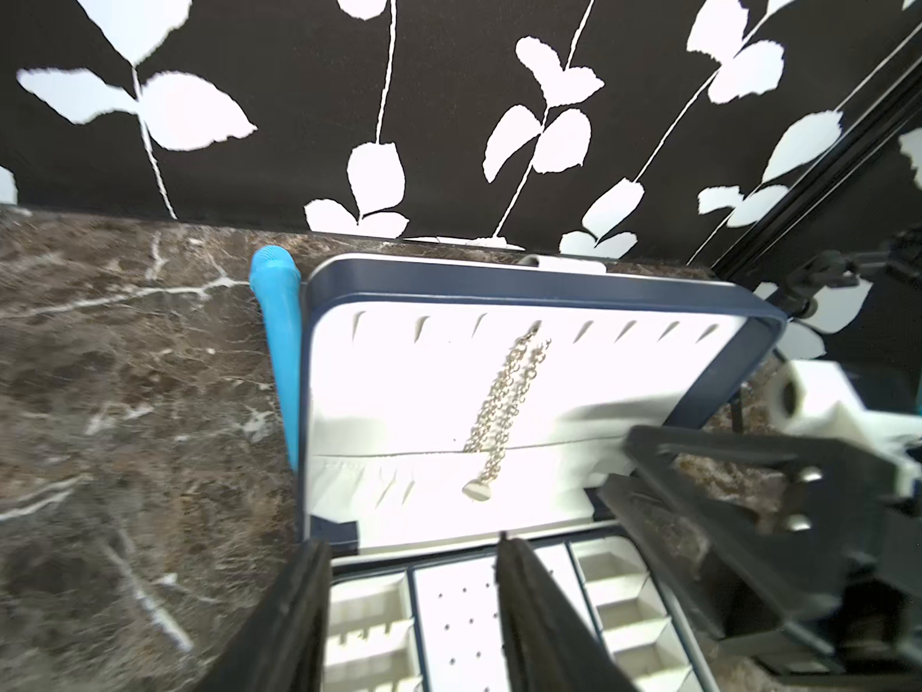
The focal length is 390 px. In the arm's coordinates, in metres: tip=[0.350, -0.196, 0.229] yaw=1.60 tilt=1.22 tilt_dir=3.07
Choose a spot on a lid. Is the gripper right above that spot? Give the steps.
Lid: pixel (412, 327)
Going straight down, the gripper lands at: (342, 638)
Gap right in the image ≈ 0.005 m
Gap up in the image ≈ 0.088 m
Image right, in the arm's axes = (cos(yaw), sin(yaw)) = (cos(1.60), sin(1.60)) = (-0.029, 1.000)
Image up, in the arm's axes = (-sin(yaw), cos(yaw)) = (-1.000, -0.029)
Move = gap right * image right + gap up * image up = 0.005 * (-0.029, 1.000) + 0.088 * (-1.000, -0.029) = (-0.088, 0.002) m
New position = tip + move = (0.350, -0.196) + (-0.088, 0.002) = (0.262, -0.194) m
Length of the move = sqrt((-0.088)^2 + 0.002^2) = 0.088 m
Lined up (within 0.02 m)? 0.088 >= 0.02, so no
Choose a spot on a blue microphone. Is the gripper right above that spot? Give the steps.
Blue microphone: pixel (274, 275)
Going straight down, the gripper lands at: (342, 638)
Gap right in the image ≈ -0.094 m
Gap up in the image ≈ 0.268 m
Image right, in the arm's axes = (cos(yaw), sin(yaw)) = (cos(1.60), sin(1.60)) = (-0.029, 1.000)
Image up, in the arm's axes = (-sin(yaw), cos(yaw)) = (-1.000, -0.029)
Move = gap right * image right + gap up * image up = -0.094 * (-0.029, 1.000) + 0.268 * (-1.000, -0.029) = (-0.265, -0.102) m
New position = tip + move = (0.350, -0.196) + (-0.265, -0.102) = (0.085, -0.298) m
Length of the move = sqrt((-0.265)^2 + (-0.102)^2) = 0.284 m
Lined up (within 0.02 m)? 0.284 >= 0.02, so no
